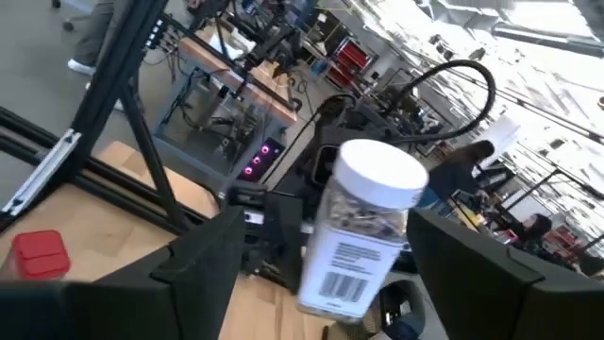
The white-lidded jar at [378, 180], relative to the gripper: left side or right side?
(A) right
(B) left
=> A
